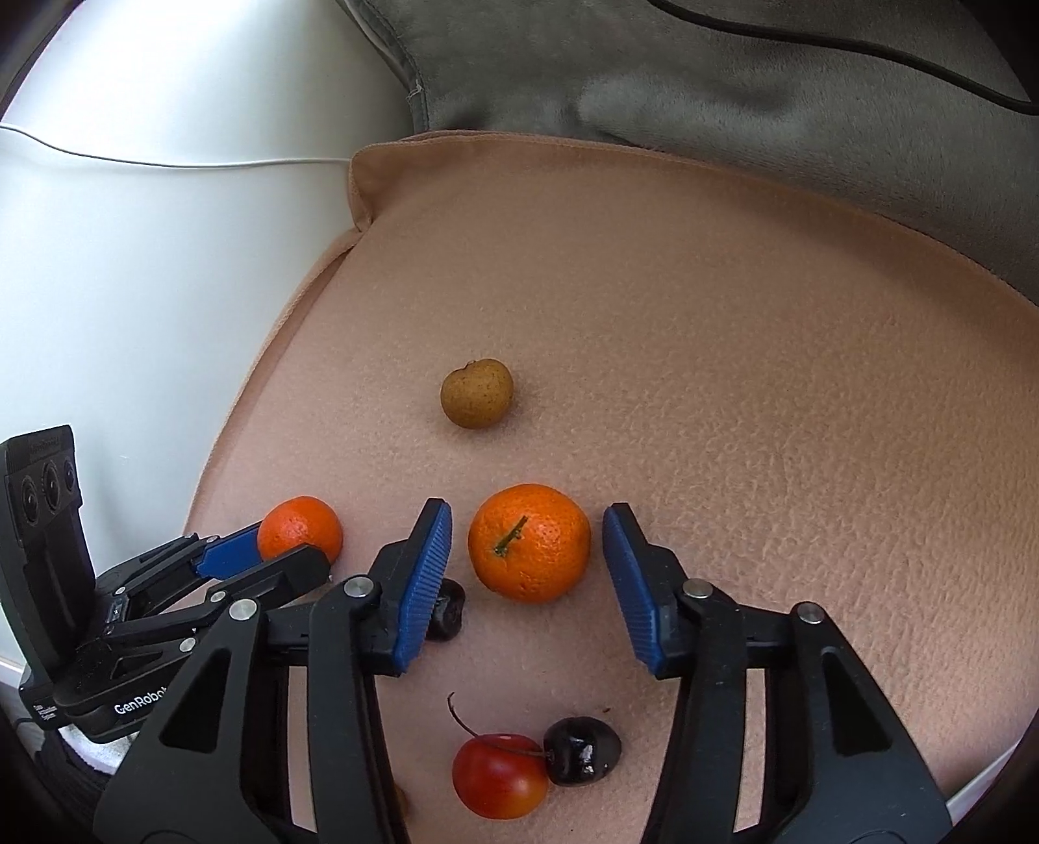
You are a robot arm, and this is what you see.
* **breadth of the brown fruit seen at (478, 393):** 2.8 centimetres
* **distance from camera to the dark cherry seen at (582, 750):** 8.3 centimetres
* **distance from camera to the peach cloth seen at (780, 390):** 11.2 centimetres
